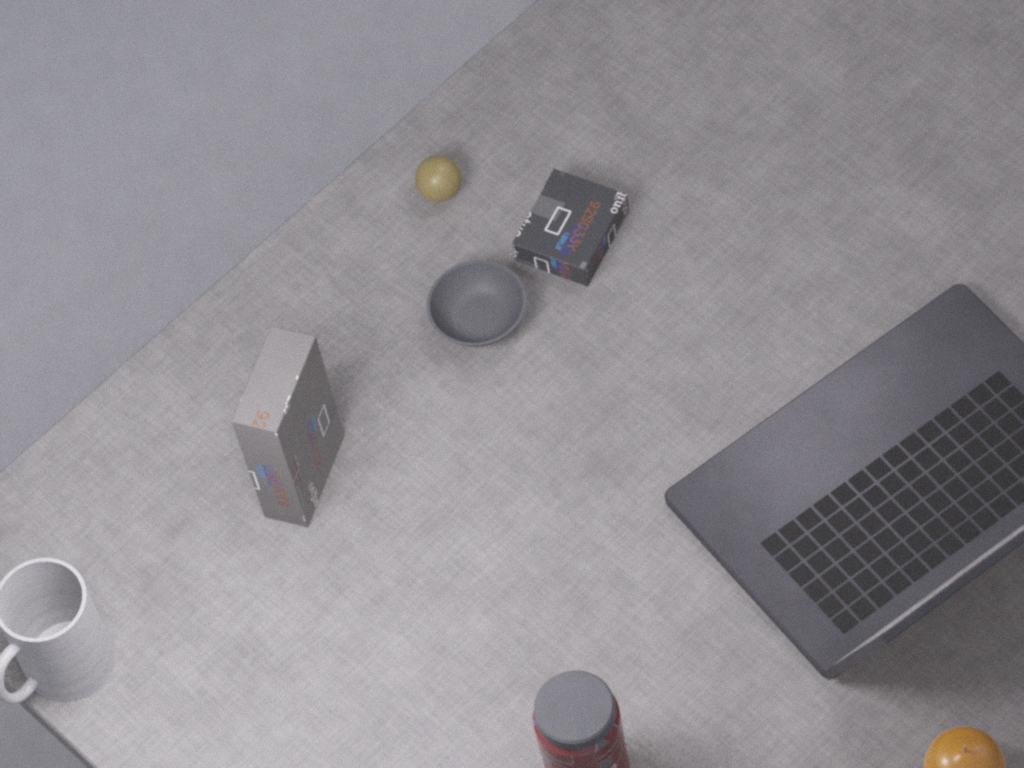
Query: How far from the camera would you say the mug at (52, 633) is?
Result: 10.1 feet
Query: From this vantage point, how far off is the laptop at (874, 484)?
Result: 10.0 feet
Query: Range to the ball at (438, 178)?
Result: 10.6 feet
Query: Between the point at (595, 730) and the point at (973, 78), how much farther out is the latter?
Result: 1.5 feet
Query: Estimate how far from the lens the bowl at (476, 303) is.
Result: 10.5 feet
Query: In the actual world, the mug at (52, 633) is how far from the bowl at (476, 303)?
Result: 1.6 feet
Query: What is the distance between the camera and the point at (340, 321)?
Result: 10.5 feet
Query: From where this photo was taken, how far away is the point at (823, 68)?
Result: 10.8 feet
